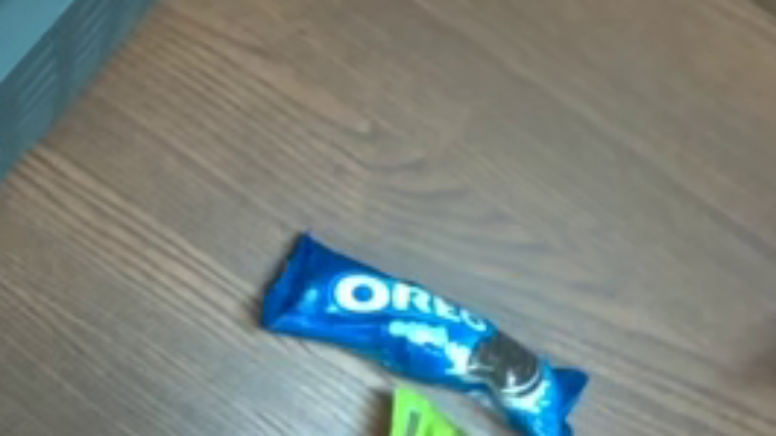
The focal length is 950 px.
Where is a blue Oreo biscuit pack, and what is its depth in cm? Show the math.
Position in the image: (341, 302)
Opposite edges: (278, 277), (568, 410)
Span in the image = sqrt((568 - 278)**2 + (410 - 277)**2) = 319 px
Physical span ~ 17.7 cm
Distance = focal length * physical span / span in the image = 950 * 17.7 / 319 = 52.7 cm
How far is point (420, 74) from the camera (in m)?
0.609
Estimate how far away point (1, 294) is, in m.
0.498
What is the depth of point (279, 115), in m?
0.573
